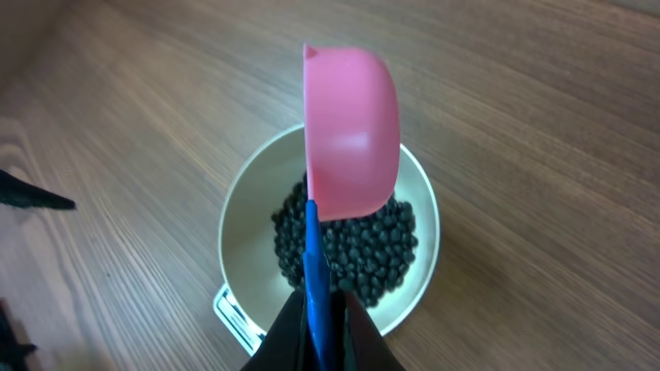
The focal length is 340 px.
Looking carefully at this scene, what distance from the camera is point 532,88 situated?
31.5 centimetres

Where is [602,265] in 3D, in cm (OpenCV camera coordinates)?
(21.7, 6.3, 26.0)

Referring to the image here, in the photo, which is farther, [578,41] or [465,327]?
[578,41]

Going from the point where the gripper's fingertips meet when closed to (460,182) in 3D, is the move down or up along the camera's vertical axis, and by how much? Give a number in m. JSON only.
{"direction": "up", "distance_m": 0.037}

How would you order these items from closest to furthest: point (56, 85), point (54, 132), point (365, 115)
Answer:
point (365, 115) → point (54, 132) → point (56, 85)

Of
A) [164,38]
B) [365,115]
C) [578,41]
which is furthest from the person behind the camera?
[164,38]

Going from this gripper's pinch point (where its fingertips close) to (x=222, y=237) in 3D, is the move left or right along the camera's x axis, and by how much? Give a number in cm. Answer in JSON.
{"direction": "left", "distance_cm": 8.3}

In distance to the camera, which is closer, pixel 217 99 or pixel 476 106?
pixel 476 106

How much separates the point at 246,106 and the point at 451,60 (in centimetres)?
24.9

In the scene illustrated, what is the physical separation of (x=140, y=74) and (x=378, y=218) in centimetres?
46.8

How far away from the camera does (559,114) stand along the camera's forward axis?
0.986ft

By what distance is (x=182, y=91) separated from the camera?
1.584 ft

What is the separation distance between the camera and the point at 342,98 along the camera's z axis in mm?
112

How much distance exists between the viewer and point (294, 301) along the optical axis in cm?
8.3

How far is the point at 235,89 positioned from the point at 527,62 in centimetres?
34.1

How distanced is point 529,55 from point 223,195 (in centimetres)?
36.2

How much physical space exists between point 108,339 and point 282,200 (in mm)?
302

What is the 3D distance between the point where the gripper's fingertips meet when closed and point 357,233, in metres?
0.180

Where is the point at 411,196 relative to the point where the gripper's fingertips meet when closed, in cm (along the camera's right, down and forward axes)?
(6.7, -2.6, 16.8)

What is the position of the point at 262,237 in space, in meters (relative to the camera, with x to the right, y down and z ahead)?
(-0.057, 0.047, 0.300)

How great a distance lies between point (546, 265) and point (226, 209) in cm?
26.6

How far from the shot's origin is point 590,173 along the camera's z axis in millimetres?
280

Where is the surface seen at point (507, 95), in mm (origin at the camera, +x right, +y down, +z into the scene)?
(175, -87, 321)

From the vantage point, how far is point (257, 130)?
0.415 meters

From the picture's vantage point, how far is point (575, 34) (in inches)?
12.39

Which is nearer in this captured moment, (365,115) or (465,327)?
(365,115)

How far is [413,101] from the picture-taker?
1.160 feet
